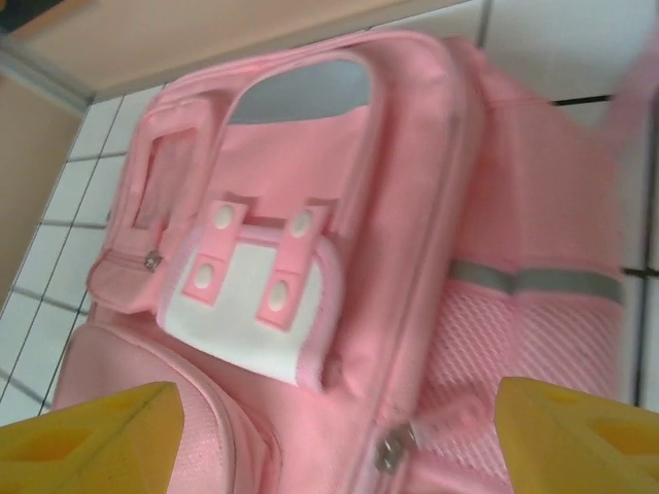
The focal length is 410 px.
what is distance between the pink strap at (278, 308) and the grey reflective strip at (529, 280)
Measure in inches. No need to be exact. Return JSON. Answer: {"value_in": 4}
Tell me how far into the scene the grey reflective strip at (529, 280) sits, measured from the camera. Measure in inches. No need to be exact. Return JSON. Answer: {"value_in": 6}
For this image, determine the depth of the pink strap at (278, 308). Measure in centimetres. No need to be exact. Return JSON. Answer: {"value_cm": 17}
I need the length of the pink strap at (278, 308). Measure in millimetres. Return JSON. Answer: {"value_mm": 54}
